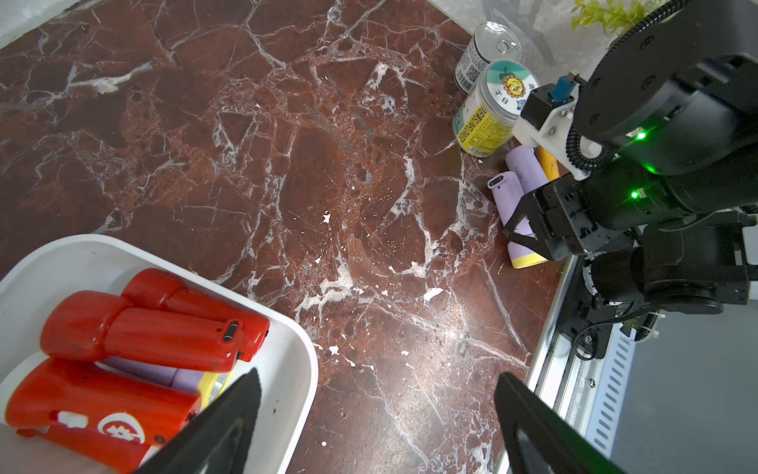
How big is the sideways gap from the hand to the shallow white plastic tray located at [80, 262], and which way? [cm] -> left by 25.7 cm
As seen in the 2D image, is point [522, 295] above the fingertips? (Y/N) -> Y
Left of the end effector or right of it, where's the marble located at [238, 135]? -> left
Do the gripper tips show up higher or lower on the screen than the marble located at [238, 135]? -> lower
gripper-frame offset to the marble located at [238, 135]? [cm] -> left by 17.2 cm / up by 4.2 cm / forward by 28.4 cm
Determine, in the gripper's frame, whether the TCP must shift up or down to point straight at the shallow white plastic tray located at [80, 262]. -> down
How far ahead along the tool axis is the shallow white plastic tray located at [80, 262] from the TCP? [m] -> 0.133 m
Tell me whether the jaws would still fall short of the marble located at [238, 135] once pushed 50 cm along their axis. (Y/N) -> N
